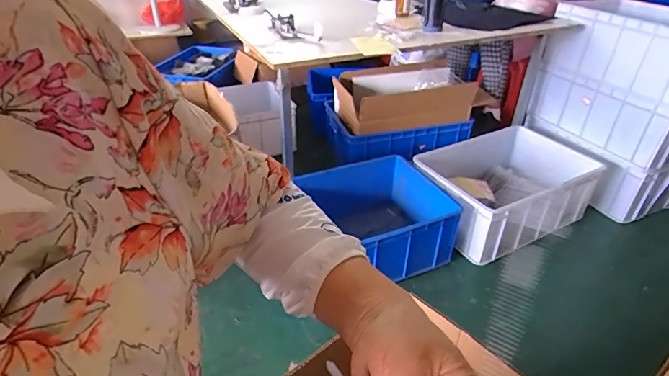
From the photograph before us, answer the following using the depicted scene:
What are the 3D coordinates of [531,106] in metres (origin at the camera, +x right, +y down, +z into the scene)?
(0.856, -0.355, 1.804)

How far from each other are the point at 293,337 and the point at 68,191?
1.140 metres

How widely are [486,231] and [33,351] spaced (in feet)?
4.455

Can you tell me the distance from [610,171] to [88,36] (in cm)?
170.2

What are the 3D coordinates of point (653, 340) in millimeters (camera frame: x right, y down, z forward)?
(1009, 482, 1315)

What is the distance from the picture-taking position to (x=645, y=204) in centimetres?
151.5

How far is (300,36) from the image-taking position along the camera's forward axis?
52.76 inches

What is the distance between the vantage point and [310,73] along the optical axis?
89.26 inches

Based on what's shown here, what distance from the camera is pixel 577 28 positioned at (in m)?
1.461

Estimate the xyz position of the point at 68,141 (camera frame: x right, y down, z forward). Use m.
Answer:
(-0.108, -0.019, 0.168)

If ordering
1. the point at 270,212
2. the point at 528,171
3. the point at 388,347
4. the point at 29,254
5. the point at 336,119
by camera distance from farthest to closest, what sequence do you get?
the point at 336,119
the point at 528,171
the point at 270,212
the point at 388,347
the point at 29,254

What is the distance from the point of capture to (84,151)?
0.568 feet

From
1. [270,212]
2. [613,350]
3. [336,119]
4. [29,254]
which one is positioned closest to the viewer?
[29,254]

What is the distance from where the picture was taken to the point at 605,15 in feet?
4.553

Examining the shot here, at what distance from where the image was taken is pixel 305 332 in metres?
1.209

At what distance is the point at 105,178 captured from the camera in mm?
180

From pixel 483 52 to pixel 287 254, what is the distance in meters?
1.799

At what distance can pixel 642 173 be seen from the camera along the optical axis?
4.739 ft

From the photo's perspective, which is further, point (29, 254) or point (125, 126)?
point (125, 126)

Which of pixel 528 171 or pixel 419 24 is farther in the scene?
pixel 528 171

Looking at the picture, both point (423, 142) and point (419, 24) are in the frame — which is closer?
point (419, 24)

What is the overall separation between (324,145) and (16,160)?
198.9 cm

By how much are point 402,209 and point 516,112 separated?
2.477 feet
